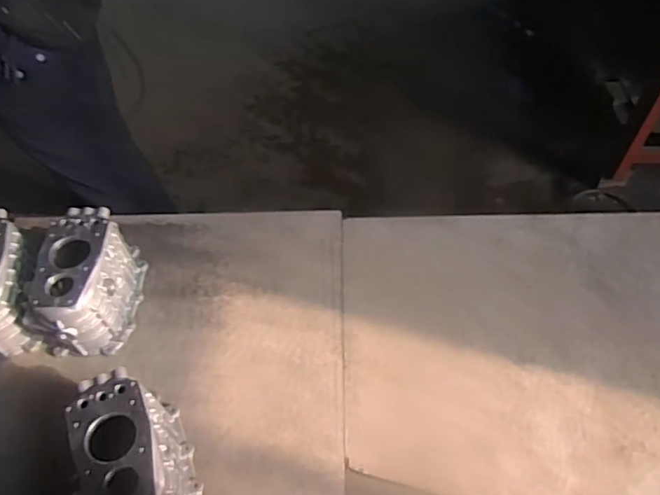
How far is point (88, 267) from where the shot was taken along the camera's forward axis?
1.101 m

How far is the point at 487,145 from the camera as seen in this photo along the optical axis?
205.3 cm

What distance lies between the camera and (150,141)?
81.94 inches

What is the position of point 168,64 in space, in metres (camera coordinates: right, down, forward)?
(-0.560, -0.631, 1.986)

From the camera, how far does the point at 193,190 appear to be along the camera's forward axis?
209.5 cm

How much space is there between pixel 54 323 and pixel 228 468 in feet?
1.412

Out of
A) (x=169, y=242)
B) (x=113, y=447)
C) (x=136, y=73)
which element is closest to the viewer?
(x=113, y=447)

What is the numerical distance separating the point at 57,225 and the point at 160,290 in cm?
24.6

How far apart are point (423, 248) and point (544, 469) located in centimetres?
52.3

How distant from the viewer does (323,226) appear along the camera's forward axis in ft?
4.287

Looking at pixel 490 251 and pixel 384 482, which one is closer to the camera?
pixel 384 482

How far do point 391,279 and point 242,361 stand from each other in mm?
369

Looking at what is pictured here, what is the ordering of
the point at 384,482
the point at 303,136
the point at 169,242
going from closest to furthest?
the point at 384,482
the point at 169,242
the point at 303,136

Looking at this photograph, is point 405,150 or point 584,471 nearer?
point 584,471

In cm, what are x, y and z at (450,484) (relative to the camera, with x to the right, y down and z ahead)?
(21.6, 42.3, 95.7)

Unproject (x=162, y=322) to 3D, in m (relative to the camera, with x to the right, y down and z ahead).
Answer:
(-0.356, 0.161, 1.177)

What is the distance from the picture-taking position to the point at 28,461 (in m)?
1.056

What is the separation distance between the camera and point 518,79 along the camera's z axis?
205.3 centimetres

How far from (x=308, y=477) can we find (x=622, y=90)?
1.595 m

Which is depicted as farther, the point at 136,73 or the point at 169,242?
the point at 136,73

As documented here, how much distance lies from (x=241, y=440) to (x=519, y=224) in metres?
0.768

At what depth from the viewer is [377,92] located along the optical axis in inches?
87.61

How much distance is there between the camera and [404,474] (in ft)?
3.191
